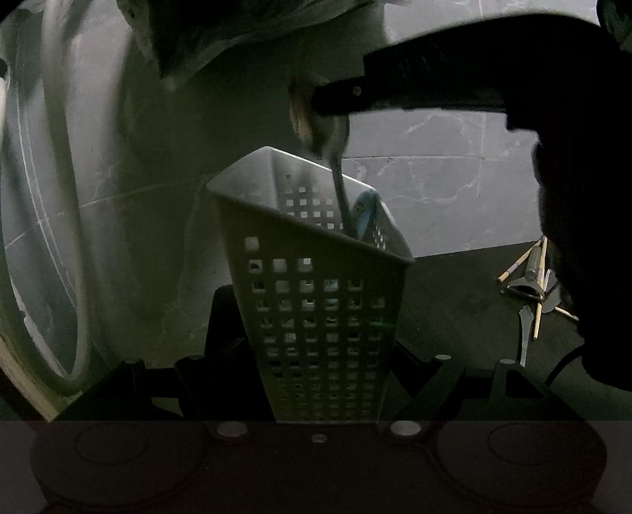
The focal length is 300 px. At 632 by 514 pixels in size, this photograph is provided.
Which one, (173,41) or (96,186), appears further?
(96,186)

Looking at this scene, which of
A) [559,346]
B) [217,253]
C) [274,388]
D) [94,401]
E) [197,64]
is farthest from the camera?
[217,253]

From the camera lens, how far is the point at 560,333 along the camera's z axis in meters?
0.23

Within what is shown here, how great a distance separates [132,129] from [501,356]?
43.8 cm

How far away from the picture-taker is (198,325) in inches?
15.08

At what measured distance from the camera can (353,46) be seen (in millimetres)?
243

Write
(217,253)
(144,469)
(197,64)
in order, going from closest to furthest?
1. (144,469)
2. (197,64)
3. (217,253)

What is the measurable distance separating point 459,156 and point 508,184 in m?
0.11

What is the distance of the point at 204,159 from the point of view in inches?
11.04

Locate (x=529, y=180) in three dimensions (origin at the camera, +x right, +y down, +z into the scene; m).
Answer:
(0.336, -0.141, 0.359)

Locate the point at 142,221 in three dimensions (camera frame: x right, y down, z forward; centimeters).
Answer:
(-20.6, -5.7, 29.9)

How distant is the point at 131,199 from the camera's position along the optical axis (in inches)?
11.13

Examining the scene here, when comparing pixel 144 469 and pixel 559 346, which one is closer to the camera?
pixel 144 469

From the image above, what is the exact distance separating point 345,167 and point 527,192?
1.019 feet

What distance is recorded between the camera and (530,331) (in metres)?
0.25

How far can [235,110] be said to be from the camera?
0.26 metres

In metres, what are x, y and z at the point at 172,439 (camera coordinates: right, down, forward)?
(-0.031, 0.036, 0.049)

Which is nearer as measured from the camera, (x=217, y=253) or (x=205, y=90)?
(x=205, y=90)

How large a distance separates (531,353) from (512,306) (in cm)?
7.5

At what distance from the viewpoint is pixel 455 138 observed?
0.31 m

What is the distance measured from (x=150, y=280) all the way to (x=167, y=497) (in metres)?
0.36

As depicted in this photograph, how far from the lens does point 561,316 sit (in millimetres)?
256

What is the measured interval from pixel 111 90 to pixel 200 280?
26.0 cm
